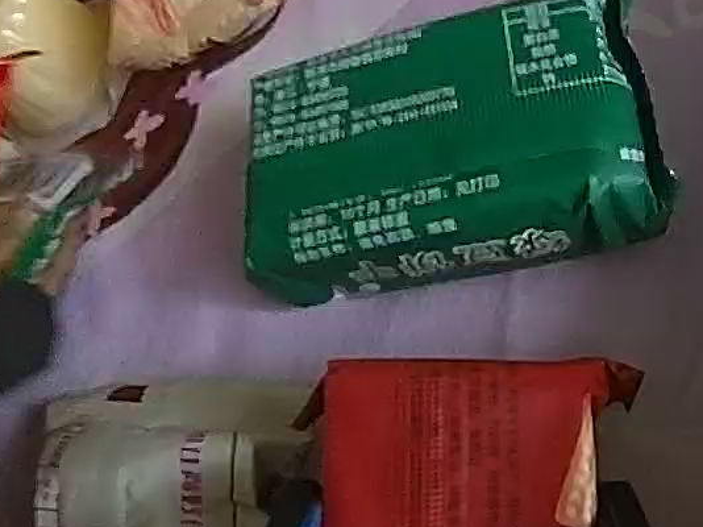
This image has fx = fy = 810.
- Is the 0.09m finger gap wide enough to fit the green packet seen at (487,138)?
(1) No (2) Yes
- 2
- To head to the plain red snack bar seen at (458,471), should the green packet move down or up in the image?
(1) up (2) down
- 2
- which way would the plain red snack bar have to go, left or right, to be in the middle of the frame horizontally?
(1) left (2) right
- 1
